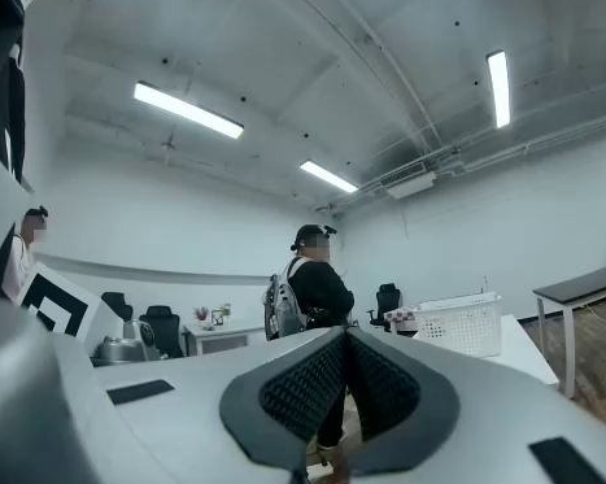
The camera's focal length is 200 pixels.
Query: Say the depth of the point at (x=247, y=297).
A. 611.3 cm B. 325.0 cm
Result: B. 325.0 cm
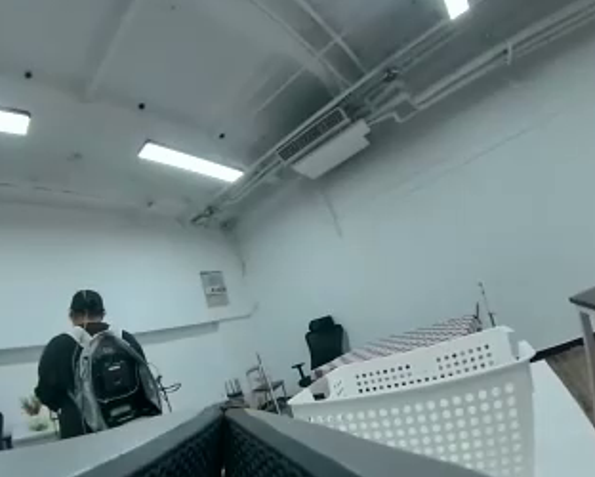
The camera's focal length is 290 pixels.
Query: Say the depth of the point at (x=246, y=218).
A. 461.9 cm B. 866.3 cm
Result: A. 461.9 cm
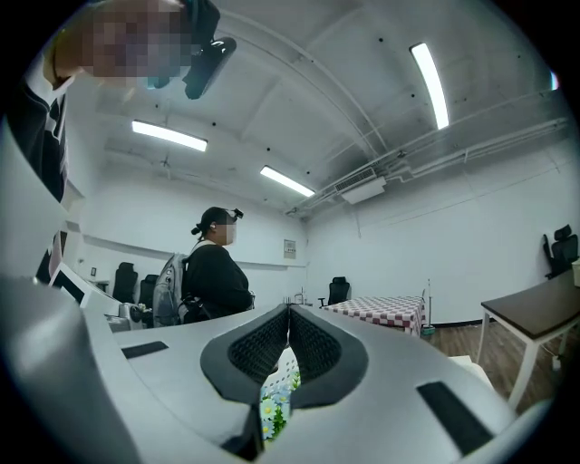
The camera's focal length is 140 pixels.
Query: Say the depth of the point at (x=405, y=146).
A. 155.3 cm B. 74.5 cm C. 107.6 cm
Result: A. 155.3 cm
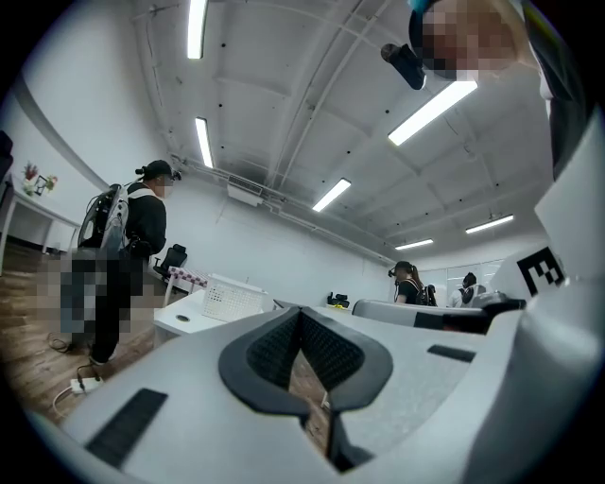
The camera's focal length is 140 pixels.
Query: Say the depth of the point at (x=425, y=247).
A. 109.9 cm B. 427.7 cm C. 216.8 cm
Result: B. 427.7 cm
